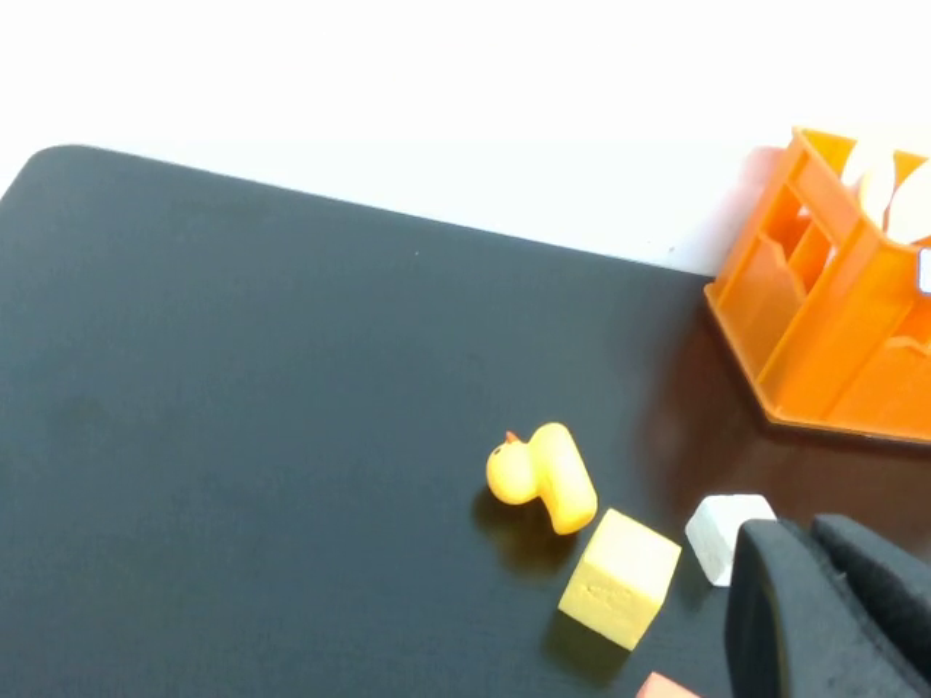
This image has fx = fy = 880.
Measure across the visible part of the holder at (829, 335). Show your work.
Physical span: about 18.8 cm
Edge pixels: (818, 130), (818, 428)
Span in the image = 428 - 130 = 298 px
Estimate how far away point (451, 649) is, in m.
0.36
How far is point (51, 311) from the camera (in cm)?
45.2
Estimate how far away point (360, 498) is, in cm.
41.1
